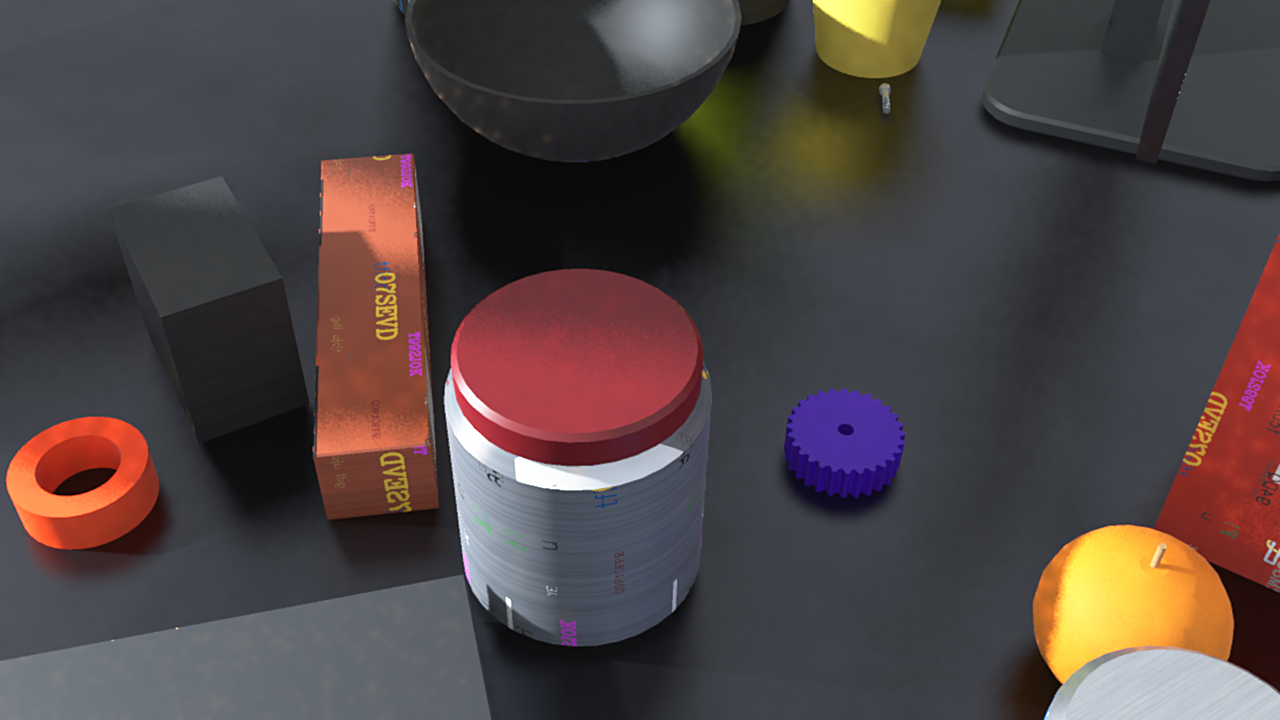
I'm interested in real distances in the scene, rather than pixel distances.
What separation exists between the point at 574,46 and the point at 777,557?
1.193 ft

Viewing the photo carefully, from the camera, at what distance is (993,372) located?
23.55 inches

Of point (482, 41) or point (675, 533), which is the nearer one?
point (675, 533)

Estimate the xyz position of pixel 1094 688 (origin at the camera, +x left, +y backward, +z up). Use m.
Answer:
(-0.118, -0.353, -0.085)

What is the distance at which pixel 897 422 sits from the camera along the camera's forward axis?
55.5 cm

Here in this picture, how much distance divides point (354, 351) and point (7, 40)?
393 mm

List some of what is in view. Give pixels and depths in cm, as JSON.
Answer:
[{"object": "jar", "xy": [579, 454], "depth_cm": 42.1}, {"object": "block", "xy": [212, 307], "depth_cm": 52.3}]

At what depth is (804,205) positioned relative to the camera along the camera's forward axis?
2.246 feet

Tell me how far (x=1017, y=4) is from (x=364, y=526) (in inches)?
20.57

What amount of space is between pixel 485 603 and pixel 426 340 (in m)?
0.13

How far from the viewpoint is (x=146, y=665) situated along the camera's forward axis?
0.45 meters

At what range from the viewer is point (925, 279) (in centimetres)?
64.4

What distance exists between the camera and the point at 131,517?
1.721 ft

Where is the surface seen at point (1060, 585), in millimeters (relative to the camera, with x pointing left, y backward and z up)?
(-141, -457, -76)

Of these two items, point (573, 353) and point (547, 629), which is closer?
point (573, 353)

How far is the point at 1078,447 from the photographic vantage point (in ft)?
1.86

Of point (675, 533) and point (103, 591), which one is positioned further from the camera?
point (103, 591)

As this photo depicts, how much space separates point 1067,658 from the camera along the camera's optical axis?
0.45 m
